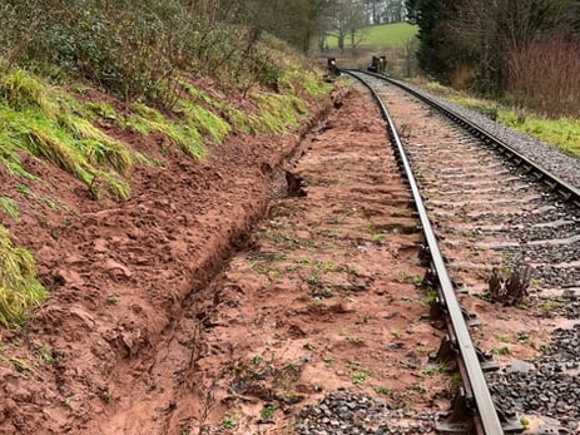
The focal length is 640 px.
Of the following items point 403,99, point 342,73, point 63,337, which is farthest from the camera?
point 342,73

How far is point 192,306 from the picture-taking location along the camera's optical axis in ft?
16.6

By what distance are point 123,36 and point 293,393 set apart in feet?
22.8

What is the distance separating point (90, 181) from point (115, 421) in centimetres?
277

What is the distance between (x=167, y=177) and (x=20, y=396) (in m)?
3.84

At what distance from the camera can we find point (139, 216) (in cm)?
574

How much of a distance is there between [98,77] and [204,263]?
381 cm

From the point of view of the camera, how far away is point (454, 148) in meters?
11.4

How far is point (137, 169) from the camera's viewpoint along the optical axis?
6.70 meters

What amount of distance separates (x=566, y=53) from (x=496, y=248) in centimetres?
1907

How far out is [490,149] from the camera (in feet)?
36.5

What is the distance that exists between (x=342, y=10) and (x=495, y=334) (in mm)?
58815

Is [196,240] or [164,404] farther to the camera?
[196,240]

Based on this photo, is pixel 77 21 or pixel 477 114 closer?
pixel 77 21

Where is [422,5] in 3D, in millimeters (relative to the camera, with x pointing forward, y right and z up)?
(41383, 8546, 13657)

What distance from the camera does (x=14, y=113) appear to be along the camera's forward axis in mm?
5797

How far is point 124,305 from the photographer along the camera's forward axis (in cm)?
449

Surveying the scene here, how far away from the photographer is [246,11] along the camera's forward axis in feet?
68.7

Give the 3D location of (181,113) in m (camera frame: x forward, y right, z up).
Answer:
(8.86, -1.52, 1.45)

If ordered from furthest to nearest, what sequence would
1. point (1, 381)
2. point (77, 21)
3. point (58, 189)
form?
point (77, 21) > point (58, 189) > point (1, 381)

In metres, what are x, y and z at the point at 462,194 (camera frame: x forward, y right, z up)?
(7.85, 2.09, 0.28)

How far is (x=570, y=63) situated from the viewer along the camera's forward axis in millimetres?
20797
